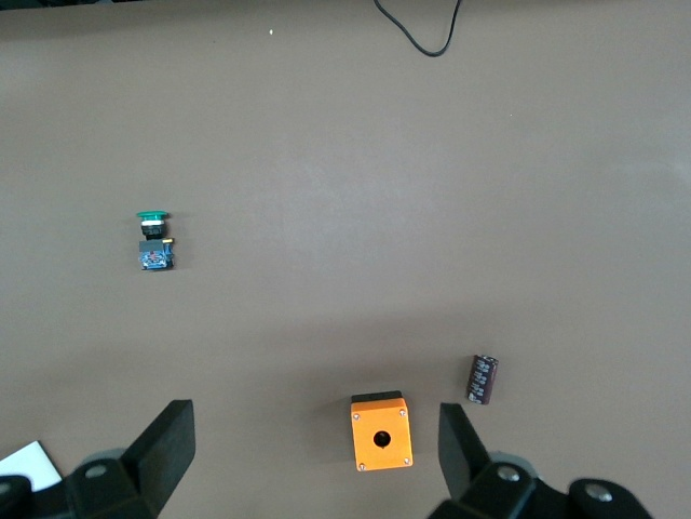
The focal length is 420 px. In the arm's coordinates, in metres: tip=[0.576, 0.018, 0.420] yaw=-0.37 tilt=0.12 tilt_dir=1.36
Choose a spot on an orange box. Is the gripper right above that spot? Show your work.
Orange box: pixel (380, 416)
Spot straight below the gripper: (344, 305)
Gap right in the image ≈ 0.047 m
Gap up in the image ≈ -0.137 m
Image right, in the arm's axes = (cos(yaw), sin(yaw)) = (cos(-0.37), sin(-0.37)) = (0.932, -0.362)
Image up, in the arm's axes = (-sin(yaw), cos(yaw)) = (0.362, 0.932)
Move = gap right × image right + gap up × image up = 0.047 × (0.932, -0.362) + (-0.137) × (0.362, 0.932) = (-0.006, -0.145) m
Target = tip + move = (0.576, 0.018) + (-0.006, -0.145) = (0.570, -0.127) m
Length of the move = √((-0.006)² + (-0.145)²) = 0.145 m
Lined up (within 0.02 m)? 0.145 ≥ 0.02, so no
